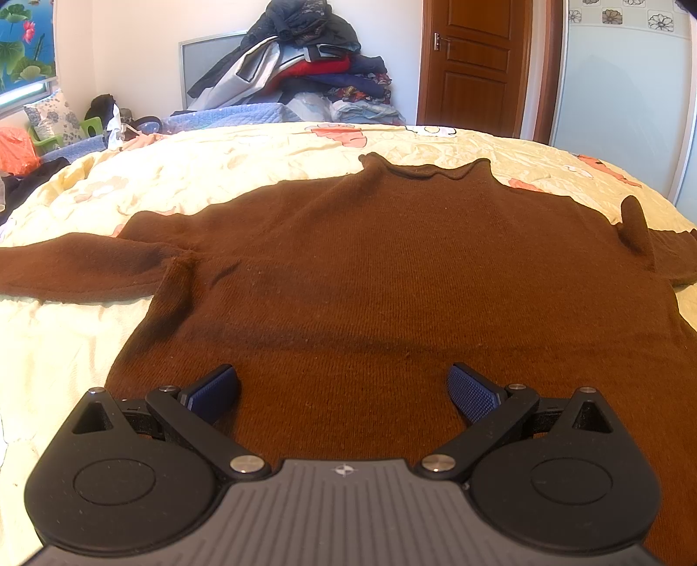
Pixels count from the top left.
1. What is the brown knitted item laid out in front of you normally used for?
Wearing on the upper body
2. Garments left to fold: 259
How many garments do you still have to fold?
I still have 259 garments to fold.
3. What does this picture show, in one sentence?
A brown long-sleeved garment is spread out on a bed with a pale yellow printed cover, with the gripper's two jaws in front of it.
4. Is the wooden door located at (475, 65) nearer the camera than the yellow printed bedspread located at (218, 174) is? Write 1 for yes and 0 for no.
0
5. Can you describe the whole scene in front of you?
A brown knitted top lies flat with its sleeves spread out on a pale yellow bedspread, and my dark gripper is at the bottom of the view. Behind it are a large pile of clothes, a white wall and a brown wooden door. At the left there is a colourful picture with a pink flower and green leaves, along with some assorted items.
